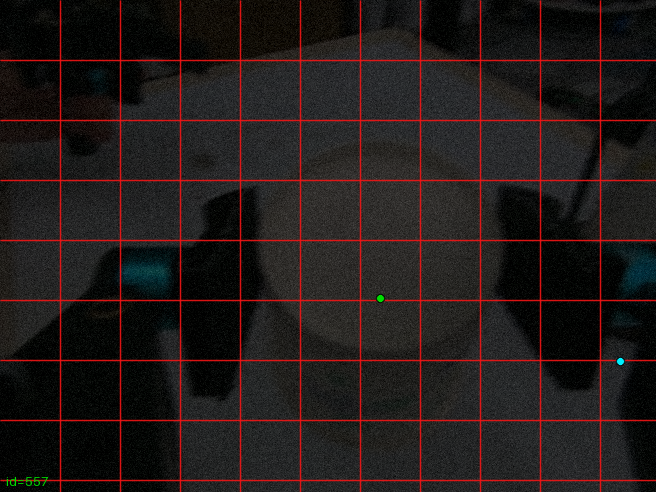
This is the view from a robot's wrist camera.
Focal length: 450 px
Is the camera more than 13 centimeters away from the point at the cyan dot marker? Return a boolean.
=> true
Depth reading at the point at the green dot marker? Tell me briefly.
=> 9.0 centimeters from the camera.
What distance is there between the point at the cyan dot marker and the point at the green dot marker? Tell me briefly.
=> Roughly 25.1 centimeters.
